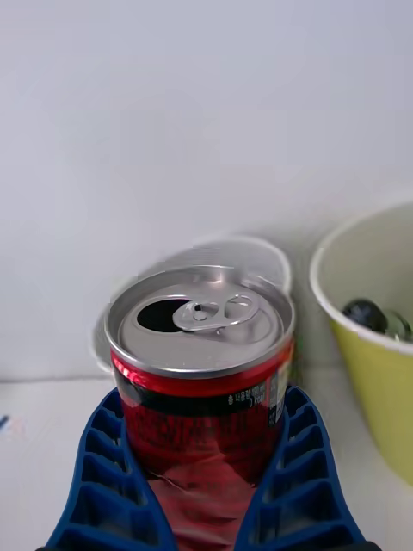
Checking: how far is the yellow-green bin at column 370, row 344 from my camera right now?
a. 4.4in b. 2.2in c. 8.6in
c. 8.6in
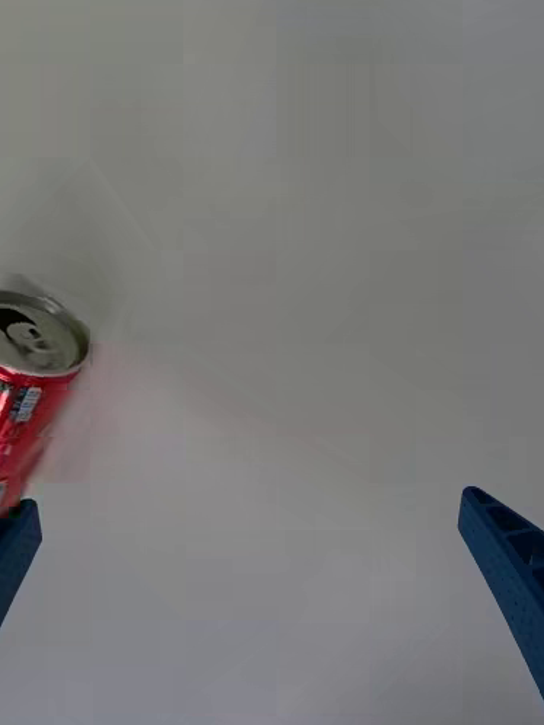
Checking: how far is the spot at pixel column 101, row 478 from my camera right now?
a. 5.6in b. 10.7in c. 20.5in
b. 10.7in
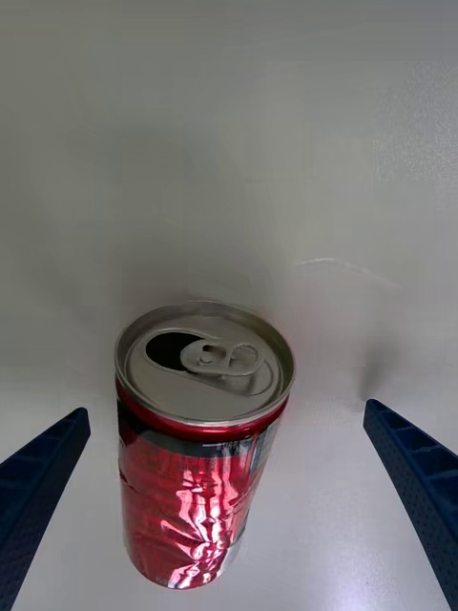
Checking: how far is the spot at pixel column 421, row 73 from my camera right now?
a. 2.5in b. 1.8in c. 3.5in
c. 3.5in
